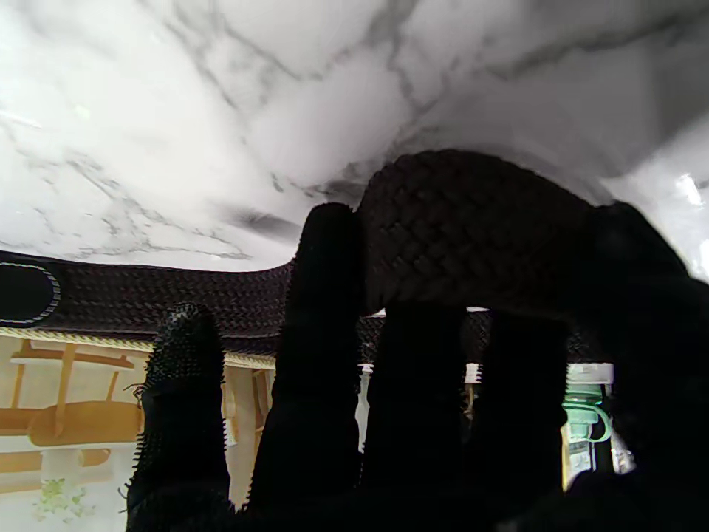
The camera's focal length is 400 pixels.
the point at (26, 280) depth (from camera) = 197 millimetres
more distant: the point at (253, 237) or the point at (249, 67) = the point at (253, 237)
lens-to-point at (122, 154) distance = 113 millimetres
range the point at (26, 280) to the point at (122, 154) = 129 millimetres
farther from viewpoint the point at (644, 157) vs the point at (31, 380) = the point at (31, 380)
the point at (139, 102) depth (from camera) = 93 millimetres
